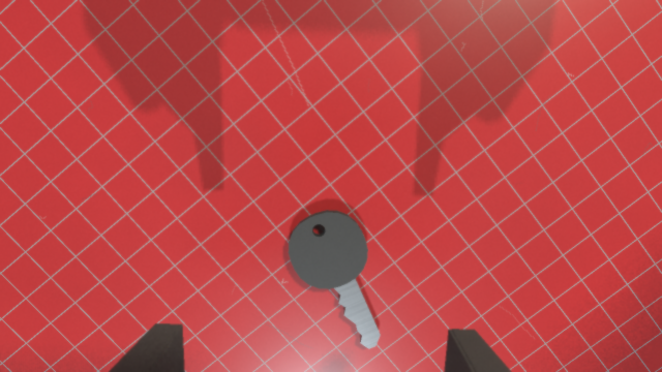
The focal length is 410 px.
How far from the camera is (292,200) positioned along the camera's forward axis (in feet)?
0.417

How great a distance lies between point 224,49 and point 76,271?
3.31 inches

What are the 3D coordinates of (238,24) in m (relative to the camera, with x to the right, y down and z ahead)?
(-0.027, -0.047, 0.119)

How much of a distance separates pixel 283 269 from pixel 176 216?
3.7cm

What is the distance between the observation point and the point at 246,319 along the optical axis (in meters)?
0.133

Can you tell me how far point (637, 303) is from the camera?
0.135 meters

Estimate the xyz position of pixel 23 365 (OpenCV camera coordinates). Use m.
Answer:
(-0.101, 0.059, 0.133)

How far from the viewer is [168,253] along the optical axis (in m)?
0.129

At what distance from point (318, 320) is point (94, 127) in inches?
3.60

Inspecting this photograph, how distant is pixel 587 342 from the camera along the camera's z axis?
0.448 ft

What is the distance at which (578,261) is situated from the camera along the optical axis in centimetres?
13.2

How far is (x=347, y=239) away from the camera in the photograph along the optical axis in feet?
0.413

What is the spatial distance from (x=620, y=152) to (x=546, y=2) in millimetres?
52

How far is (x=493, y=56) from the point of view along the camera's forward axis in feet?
0.399

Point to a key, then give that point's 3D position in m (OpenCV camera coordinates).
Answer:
[335, 265], at (0.001, 0.025, 0.127)
